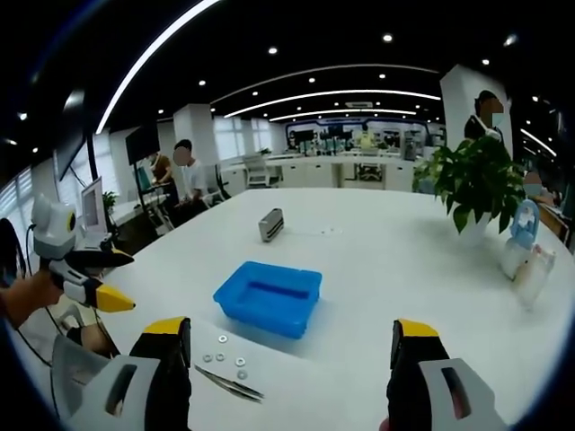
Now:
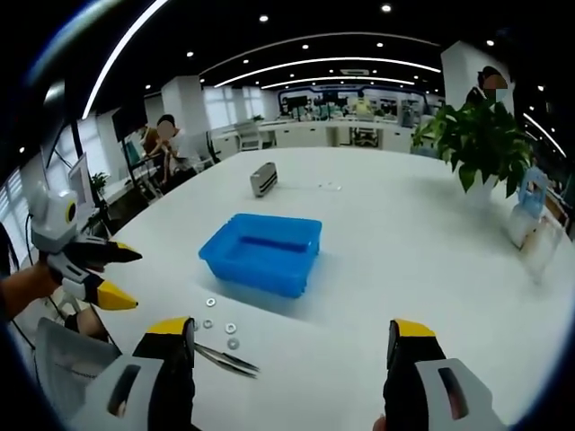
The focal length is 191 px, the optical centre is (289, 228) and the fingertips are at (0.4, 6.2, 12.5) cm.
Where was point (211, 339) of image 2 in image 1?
[223, 370]
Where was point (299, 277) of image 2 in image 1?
[300, 321]
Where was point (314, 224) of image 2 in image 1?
[316, 276]
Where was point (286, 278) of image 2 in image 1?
[288, 322]
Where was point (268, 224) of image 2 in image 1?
[274, 272]
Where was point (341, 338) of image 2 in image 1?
[336, 372]
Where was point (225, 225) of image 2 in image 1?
[236, 272]
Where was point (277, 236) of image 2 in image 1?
[282, 283]
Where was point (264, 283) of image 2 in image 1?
[270, 325]
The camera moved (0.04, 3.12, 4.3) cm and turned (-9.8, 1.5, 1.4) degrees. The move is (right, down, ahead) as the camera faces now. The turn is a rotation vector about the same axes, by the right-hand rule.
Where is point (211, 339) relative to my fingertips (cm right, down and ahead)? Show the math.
In image 1: (223, 370)
Lens distortion: too large to triangulate
Depth ≈ 20.1 cm
Right of the camera ≈ -10.1 cm
Down from the camera ≈ 14.3 cm
From the fingertips = (right, down, depth) - fingertips = (-10.1, 14.3, 20.1) - (0.4, 6.2, 12.5) = (-10.5, 8.1, 7.6) cm
Between the fingers? no
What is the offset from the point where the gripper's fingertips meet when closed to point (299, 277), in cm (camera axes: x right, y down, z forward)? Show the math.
In image 1: (300, 321)
Lens distortion: small
With the camera's turn undone = (300, 321) rotated by (9.8, -1.5, -1.4) degrees = (296, 283)
Disparity in y = 283 - 277 = 6 px, too small to triangulate
Depth ≈ 21.5 cm
Right of the camera = (x - centre x) * depth / focal length = (299 - 289) * 21.5 / 191 = 1.1 cm
Down from the camera = (y - centre y) * depth / focal length = (277 - 228) * 21.5 / 191 = 5.5 cm
From the fingertips = (right, down, depth) - fingertips = (1.1, 5.5, 21.5) - (0.4, 6.2, 12.5) = (0.7, -0.7, 9.0) cm
Between the fingers? no
